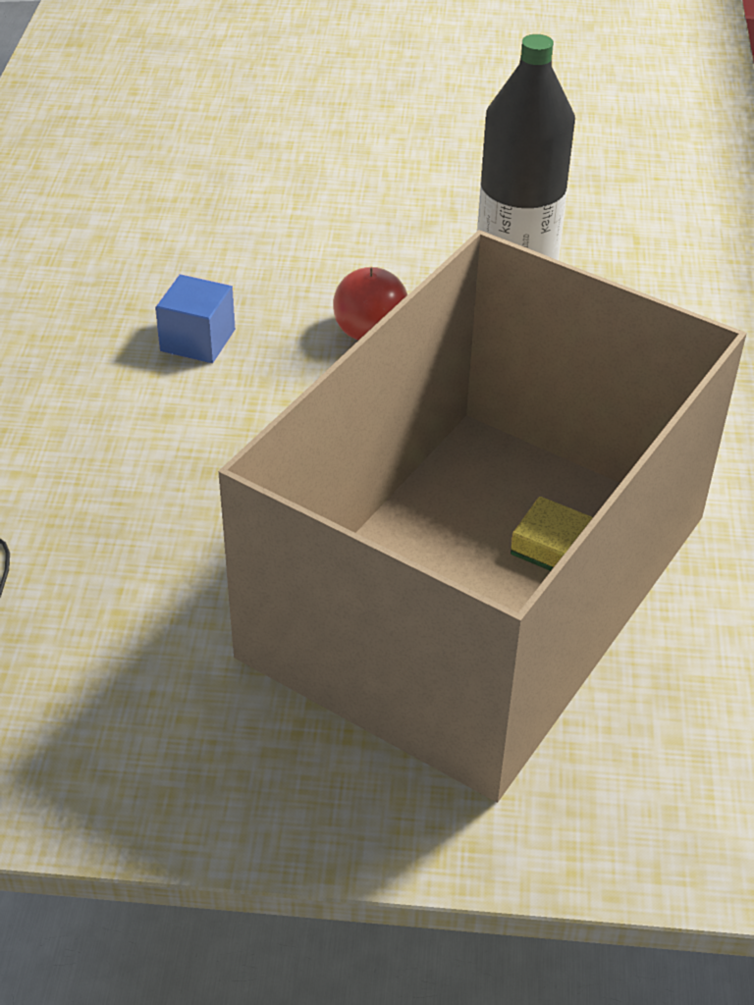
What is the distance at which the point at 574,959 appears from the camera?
1.949 m

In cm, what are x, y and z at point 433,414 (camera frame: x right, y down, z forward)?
(5.4, -8.3, 141.9)

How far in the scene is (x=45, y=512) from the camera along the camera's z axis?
4.568 feet

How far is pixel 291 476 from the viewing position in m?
1.215

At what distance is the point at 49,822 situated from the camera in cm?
115.5

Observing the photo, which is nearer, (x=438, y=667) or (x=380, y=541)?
(x=438, y=667)

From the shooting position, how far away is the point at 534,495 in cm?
141.4

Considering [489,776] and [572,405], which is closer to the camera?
[489,776]

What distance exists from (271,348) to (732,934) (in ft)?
2.515

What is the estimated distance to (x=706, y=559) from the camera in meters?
1.362

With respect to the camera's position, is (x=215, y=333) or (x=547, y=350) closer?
(x=547, y=350)

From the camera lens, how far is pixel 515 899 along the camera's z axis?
3.656ft

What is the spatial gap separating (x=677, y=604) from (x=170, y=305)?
0.591 m

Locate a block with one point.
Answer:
(195,318)

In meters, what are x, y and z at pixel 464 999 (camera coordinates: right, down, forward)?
(0.112, 0.634, 1.907)

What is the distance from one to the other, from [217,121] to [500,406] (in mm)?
660

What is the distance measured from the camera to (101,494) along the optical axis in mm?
1411

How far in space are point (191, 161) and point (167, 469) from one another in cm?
54.2
